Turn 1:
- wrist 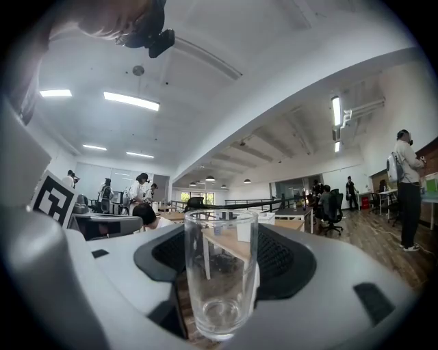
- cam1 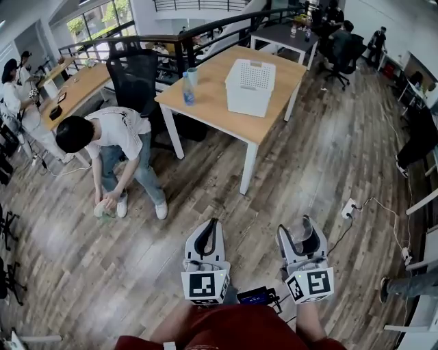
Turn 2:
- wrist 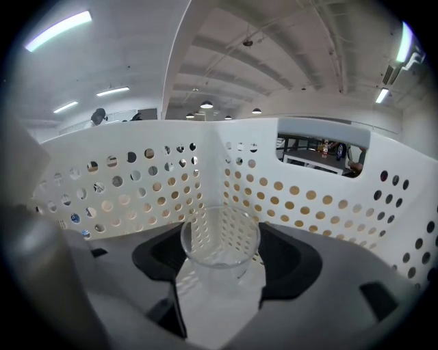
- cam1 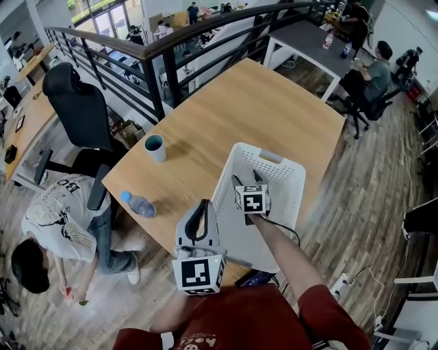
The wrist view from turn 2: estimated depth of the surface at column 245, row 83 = 4.10 m.
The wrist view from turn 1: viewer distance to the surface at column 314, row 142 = 3.92 m.
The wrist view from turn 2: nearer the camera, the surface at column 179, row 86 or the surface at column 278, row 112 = The surface at column 179, row 86.
